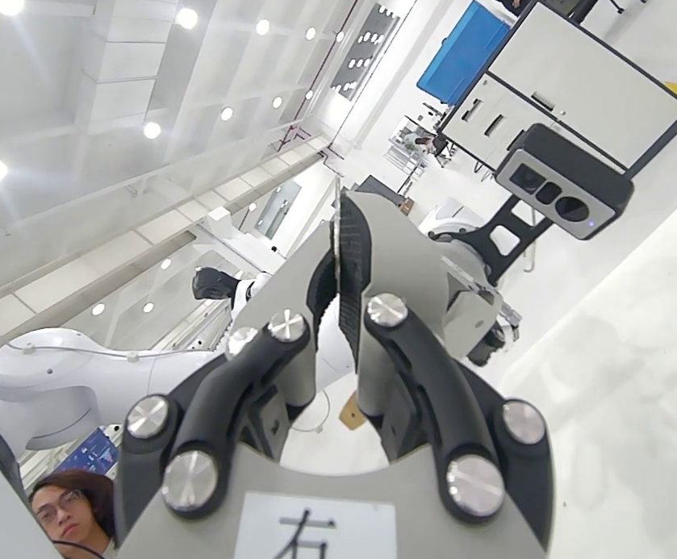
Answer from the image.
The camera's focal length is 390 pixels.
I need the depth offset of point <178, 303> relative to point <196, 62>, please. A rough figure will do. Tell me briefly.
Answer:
From the camera, point <178, 303> is more distant than point <196, 62> by 6 ft.
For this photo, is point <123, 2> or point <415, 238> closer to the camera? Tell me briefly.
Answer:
The nearer to the camera, of point <123, 2> and point <415, 238>, is point <415, 238>.
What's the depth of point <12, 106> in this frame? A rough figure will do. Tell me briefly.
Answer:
In camera coordinates, point <12, 106> has a depth of 9 ft.
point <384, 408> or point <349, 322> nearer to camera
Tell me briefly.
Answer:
Between point <384, 408> and point <349, 322>, the lens is nearest to point <384, 408>.
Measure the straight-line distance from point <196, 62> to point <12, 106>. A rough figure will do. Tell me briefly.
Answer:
The segment joining point <196, 62> and point <12, 106> has a length of 6 ft.
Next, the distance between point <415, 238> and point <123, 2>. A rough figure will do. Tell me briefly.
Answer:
Between point <415, 238> and point <123, 2>, the distance is 13 ft.
